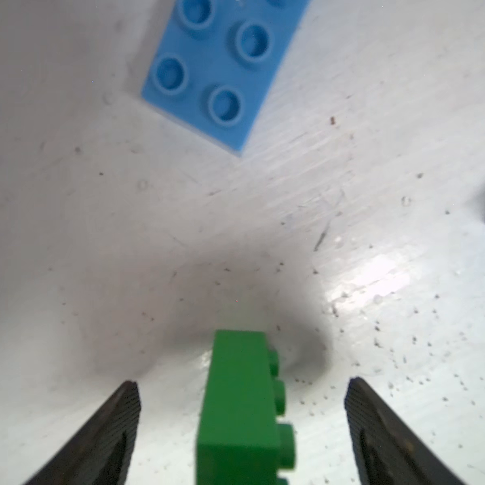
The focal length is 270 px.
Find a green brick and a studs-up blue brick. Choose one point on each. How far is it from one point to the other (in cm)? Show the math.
Green brick: pixel (245, 443), depth ≈ 6.1 cm
Studs-up blue brick: pixel (226, 39), depth ≈ 7.4 cm
Difference across the image ≈ 9.4 cm
Depth difference = 7.4 - 6.1 = 1.3 cm
Total distance = √(difference across the image² + depth difference²) = √(9.4² + 1.3²) = 9.5 cm
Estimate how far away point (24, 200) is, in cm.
9.9
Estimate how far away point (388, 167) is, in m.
0.093
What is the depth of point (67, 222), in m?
0.100
